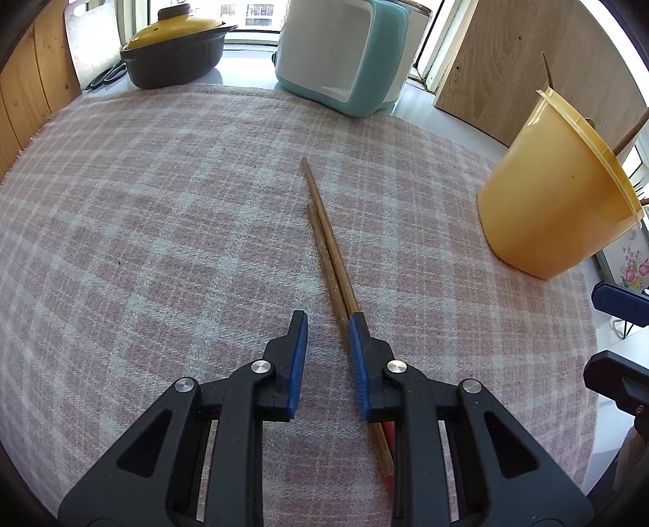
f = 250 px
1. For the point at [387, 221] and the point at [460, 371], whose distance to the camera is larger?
The point at [387, 221]
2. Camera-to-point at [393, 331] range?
138 mm
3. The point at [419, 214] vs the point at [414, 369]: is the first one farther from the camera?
Yes
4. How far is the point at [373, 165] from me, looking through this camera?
206 mm
